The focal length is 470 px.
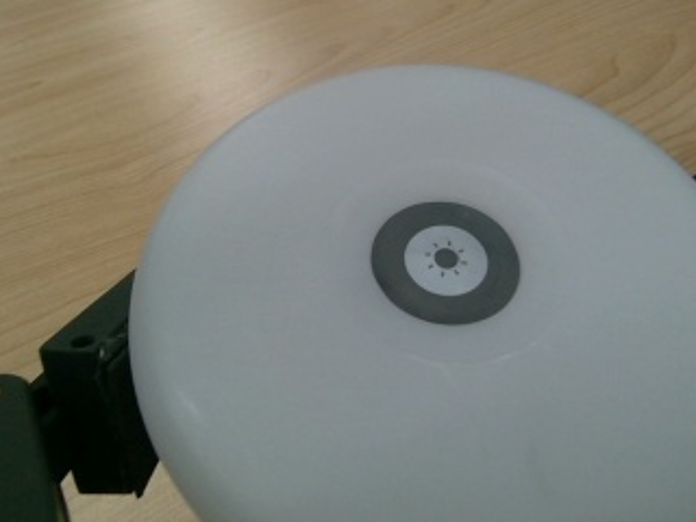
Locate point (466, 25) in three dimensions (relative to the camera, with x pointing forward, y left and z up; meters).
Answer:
(0.297, -0.076, 0.151)

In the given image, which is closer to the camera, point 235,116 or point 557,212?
point 557,212

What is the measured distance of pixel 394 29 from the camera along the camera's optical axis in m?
0.296

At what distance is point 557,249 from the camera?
0.066 metres

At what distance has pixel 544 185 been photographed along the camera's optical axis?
71 millimetres

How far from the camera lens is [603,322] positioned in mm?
60

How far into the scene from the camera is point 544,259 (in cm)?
6.5

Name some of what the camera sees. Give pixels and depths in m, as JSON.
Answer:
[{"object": "white round dome", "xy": [453, 327], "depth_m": 0.061}]

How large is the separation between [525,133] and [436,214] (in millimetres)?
23

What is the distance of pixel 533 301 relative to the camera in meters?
0.062

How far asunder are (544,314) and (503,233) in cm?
1.3

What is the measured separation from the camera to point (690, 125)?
244mm

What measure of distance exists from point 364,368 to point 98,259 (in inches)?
7.35

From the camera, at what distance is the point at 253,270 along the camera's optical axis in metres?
0.066

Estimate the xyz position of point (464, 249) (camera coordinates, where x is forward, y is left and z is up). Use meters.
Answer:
(0.066, -0.016, 0.002)

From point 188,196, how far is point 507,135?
0.052m

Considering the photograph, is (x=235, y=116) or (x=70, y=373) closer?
(x=70, y=373)

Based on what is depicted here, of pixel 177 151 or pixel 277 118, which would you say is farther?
pixel 177 151
